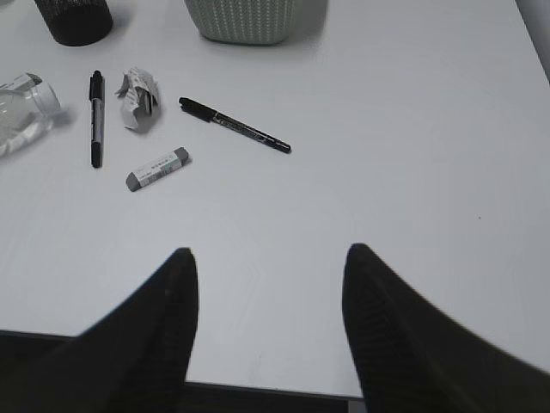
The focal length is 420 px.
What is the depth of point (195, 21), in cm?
51.1
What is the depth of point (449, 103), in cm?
46.5
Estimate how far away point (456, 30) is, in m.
0.536
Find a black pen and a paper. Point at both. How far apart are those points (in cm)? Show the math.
Black pen: at (203, 112), depth ≈ 45.4 cm
Paper: at (138, 89), depth ≈ 43.2 cm
Offset in the image plane ≈ 6.4 cm
Depth offset = 45.4 - 43.2 = 2.2 cm
Total distance = sqrt(offset in the image plane^2 + depth offset^2) = sqrt(6.4^2 + 2.2^2) = 6.8 cm
